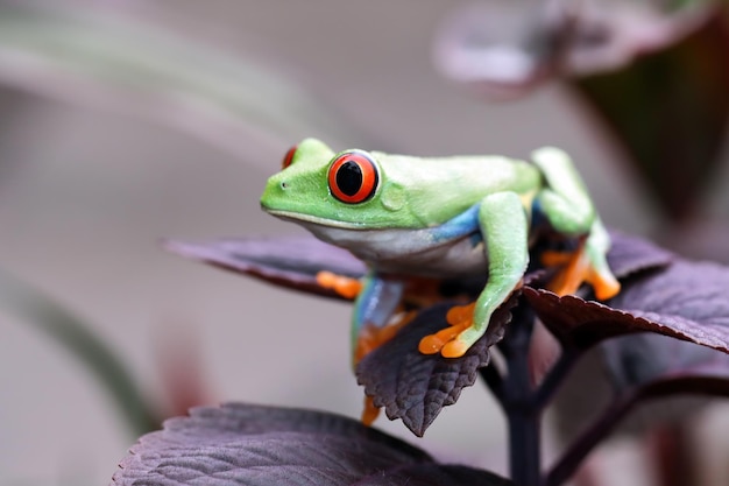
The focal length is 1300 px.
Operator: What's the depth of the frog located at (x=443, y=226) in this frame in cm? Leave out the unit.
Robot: 18.3
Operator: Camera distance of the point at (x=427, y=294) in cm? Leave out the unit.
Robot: 19.9
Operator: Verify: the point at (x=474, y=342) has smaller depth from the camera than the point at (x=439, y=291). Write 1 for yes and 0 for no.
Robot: 1
